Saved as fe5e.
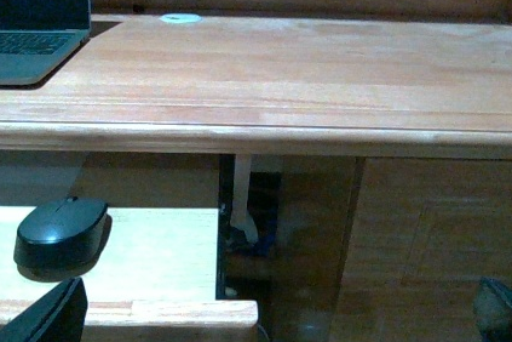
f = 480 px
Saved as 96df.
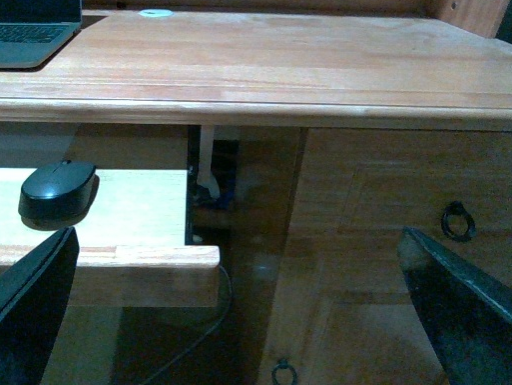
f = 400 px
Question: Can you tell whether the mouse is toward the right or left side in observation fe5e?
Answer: Left

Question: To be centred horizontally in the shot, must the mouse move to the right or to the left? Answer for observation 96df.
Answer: Right

